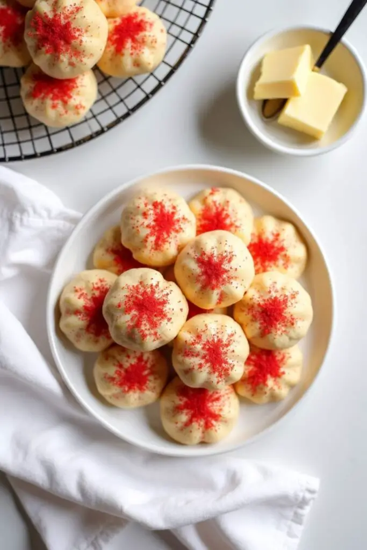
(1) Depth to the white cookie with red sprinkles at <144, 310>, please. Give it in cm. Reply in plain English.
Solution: The distance from the camera to the white cookie with red sprinkles at <144, 310> is 57.4cm.
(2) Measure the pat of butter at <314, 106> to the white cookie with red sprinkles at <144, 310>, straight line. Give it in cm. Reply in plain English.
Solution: From the pat of butter at <314, 106> to the white cookie with red sprinkles at <144, 310> it is 18.5cm.
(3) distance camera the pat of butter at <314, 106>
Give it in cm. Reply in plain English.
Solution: From where the picture was taken, the pat of butter at <314, 106> is about 61.1cm away.
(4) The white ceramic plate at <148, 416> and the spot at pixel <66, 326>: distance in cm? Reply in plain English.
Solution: Taking depth into account, the white ceramic plate at <148, 416> and the spot at pixel <66, 326> are 9.0cm apart.
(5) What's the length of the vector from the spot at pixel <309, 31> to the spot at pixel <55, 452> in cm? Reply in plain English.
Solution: Taking depth into account, the spot at pixel <309, 31> and the spot at pixel <55, 452> are 34.6cm apart.
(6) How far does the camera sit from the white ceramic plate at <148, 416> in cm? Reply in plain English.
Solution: From the lens, the white ceramic plate at <148, 416> is about 63.0cm away.
